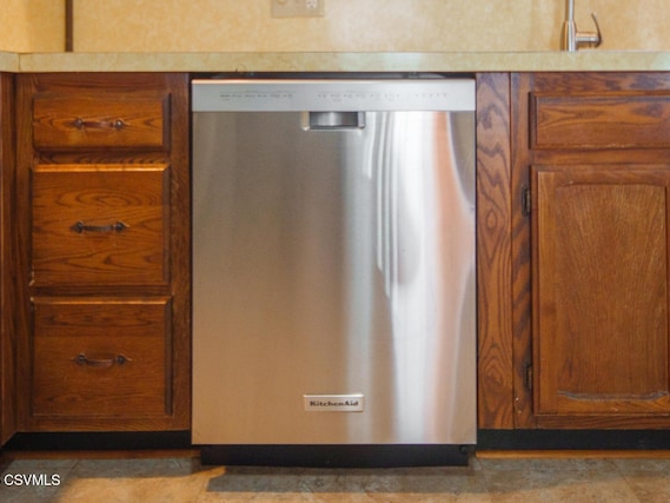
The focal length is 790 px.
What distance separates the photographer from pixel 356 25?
217 cm

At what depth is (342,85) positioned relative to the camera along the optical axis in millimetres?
1541

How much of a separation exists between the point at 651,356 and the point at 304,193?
770 millimetres

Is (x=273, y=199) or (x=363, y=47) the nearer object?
(x=273, y=199)

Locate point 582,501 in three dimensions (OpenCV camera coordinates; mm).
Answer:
(467, 471, 1496)

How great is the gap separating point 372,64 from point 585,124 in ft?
1.44

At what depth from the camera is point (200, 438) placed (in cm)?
159

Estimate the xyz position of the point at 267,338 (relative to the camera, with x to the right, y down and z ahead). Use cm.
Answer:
(-13, 17, 157)

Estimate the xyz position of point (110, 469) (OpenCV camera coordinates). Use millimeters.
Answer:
(-468, 453, 1646)

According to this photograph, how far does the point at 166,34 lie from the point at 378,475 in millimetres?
1304

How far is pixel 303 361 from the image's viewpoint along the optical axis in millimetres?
1573

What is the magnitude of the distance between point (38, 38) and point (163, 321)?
0.91m

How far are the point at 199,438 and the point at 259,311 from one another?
288mm

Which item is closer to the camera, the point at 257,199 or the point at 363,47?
the point at 257,199

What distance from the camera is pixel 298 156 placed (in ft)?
5.07

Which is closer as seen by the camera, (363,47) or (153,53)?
(153,53)

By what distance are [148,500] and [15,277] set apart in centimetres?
52

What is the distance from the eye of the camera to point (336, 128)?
1543mm

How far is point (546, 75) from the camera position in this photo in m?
1.58

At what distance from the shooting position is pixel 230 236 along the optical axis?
5.11 feet

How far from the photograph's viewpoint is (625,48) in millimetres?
2150
